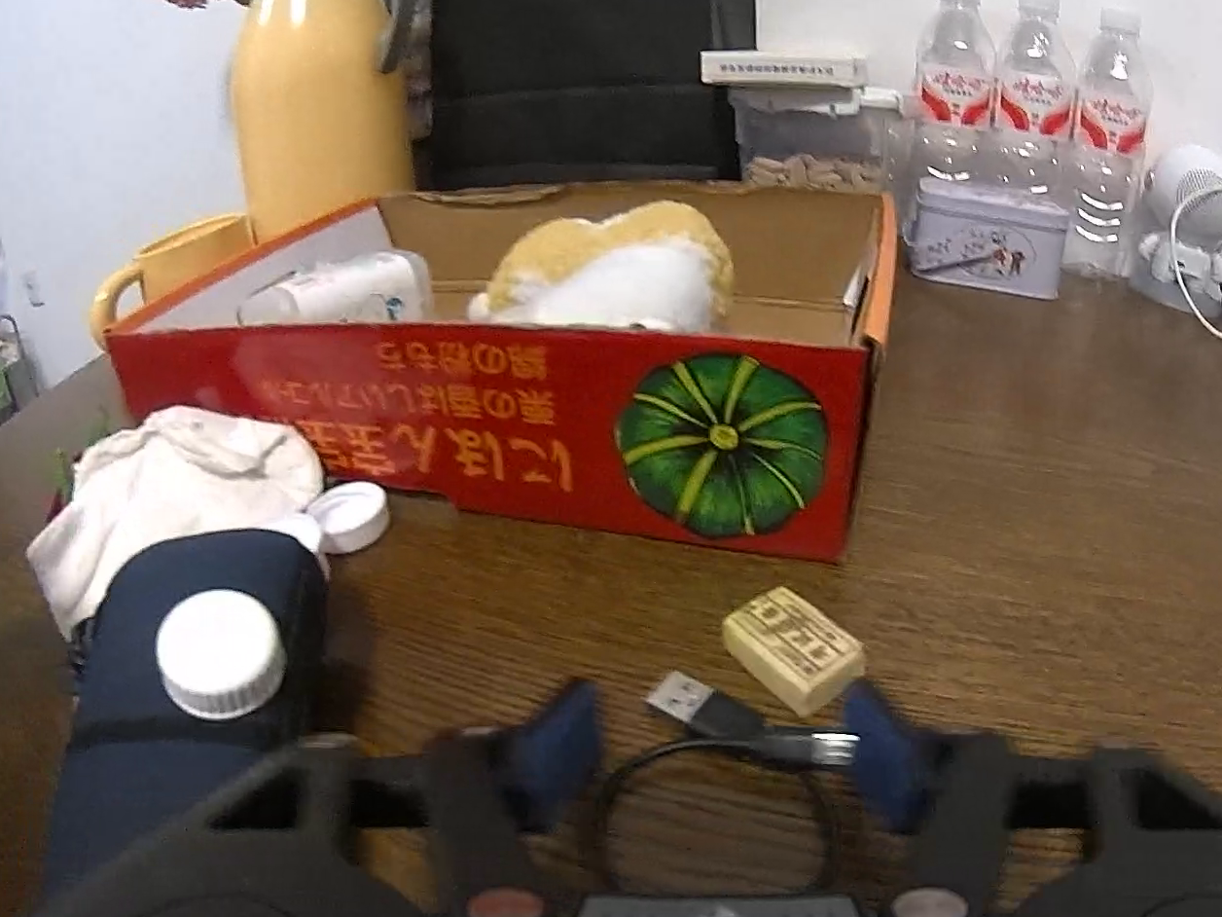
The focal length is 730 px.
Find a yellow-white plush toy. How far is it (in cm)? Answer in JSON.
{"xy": [611, 271], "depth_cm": 23.0}
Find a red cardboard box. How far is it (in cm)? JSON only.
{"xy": [523, 417], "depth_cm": 20.8}
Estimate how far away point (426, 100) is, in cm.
51.2
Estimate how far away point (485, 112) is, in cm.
50.3
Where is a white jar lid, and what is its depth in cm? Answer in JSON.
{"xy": [353, 519], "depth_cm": 22.1}
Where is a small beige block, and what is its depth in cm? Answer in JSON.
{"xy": [795, 649], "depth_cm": 17.5}
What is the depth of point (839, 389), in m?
0.182
